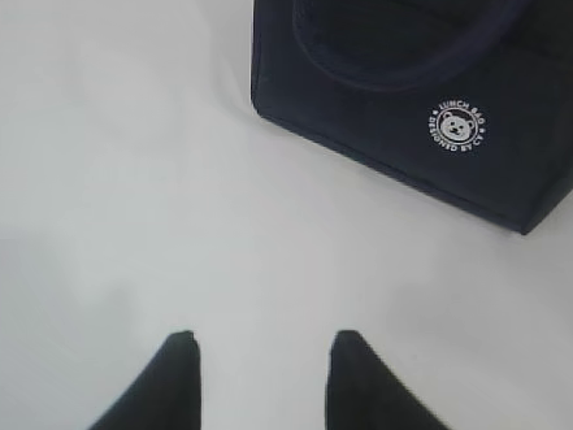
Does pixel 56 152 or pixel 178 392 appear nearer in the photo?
pixel 178 392

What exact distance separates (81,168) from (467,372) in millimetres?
284

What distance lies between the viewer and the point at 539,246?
0.422 m

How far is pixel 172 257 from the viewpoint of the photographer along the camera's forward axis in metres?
0.400

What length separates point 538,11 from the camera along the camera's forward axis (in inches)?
13.21

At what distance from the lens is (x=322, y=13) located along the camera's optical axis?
392 mm

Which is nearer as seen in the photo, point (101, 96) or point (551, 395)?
point (551, 395)

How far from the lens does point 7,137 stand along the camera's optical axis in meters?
0.459

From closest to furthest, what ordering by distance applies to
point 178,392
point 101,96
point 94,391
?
point 178,392 < point 94,391 < point 101,96

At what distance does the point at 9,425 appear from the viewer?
1.076 ft

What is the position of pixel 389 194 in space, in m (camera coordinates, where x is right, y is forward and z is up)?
(0.070, 0.444, 0.014)

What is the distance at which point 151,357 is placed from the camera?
1.167 ft

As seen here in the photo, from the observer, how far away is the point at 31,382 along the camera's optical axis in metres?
0.343

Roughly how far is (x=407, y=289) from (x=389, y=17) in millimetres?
162

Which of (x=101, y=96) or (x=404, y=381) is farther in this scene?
(x=101, y=96)

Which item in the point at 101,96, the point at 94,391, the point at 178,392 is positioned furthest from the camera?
the point at 101,96

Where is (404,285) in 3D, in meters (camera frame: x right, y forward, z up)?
(0.072, 0.397, -0.043)

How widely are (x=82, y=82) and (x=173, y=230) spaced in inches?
6.69

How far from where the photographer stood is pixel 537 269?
41.1cm

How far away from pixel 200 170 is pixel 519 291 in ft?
0.727

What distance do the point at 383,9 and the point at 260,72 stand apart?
0.110 metres

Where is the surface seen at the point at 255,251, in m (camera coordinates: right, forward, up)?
(-0.020, 0.407, -0.023)

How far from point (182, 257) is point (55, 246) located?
8.2 centimetres
